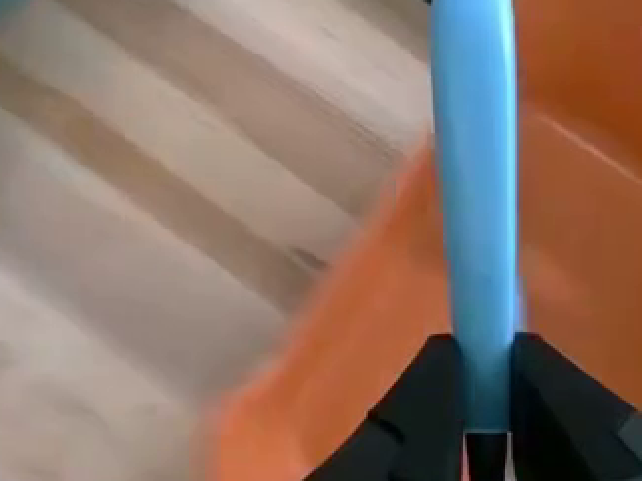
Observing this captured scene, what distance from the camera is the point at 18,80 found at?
254mm

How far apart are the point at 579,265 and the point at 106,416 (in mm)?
178

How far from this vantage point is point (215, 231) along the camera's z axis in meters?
0.24

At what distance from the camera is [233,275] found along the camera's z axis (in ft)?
0.78

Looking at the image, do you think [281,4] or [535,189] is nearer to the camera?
[535,189]

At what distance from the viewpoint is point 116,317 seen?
0.23 m

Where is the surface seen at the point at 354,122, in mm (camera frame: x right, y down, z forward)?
(14, -46, 257)

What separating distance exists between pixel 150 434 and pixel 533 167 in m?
0.17

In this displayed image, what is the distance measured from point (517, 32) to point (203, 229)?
0.13 metres

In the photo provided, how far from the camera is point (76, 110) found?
0.828ft

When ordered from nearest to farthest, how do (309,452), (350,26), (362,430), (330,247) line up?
(362,430) → (309,452) → (330,247) → (350,26)

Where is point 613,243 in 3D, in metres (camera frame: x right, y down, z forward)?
(0.117, 0.001, 0.244)

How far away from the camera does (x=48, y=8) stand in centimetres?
26.3

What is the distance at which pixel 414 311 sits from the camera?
23.5 cm

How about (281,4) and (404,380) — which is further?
(281,4)

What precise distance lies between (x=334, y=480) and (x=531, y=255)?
198 millimetres

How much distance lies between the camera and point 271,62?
262 millimetres

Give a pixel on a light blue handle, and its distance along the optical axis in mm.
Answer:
(470, 154), 87 mm
